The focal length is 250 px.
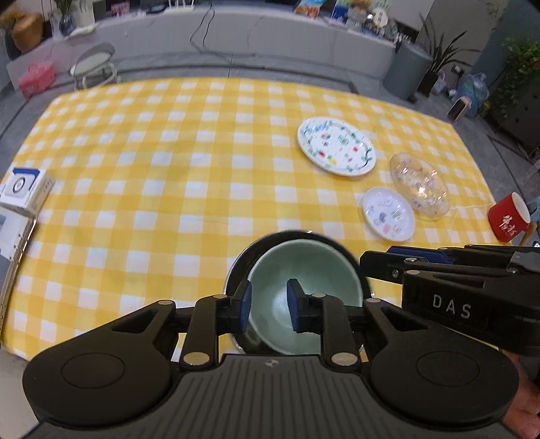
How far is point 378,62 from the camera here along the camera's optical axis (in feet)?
4.555

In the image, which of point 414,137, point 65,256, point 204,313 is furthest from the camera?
point 414,137

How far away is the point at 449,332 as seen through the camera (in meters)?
0.062

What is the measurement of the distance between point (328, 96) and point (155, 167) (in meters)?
0.401

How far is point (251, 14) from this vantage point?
43.66 inches

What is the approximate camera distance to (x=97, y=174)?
31.8 cm

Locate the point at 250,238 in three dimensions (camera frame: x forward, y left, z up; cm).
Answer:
(31.1, 2.5, -1.5)

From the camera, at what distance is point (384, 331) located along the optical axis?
70 mm

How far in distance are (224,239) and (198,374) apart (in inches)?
10.05

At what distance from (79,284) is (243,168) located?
0.279 m

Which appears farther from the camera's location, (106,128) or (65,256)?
(106,128)

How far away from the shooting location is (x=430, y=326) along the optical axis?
0.069 meters

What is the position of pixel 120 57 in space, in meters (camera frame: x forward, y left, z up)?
(1.189, 1.014, 1.138)

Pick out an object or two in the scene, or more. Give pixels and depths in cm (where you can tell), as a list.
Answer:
- dark steel bowl (266, 239)
- small decorated plate (387, 213): 36.3 cm
- yellow checked cloth (168, 168): 34.3 cm
- clear glass bowl (419, 186)
- red mug (509, 217)
- large decorated plate (335, 145): 41.4 cm

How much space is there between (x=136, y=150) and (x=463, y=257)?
431mm

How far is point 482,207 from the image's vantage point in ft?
1.440

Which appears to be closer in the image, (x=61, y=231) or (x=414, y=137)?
(x=61, y=231)

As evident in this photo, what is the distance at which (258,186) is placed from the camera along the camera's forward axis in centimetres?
35.2
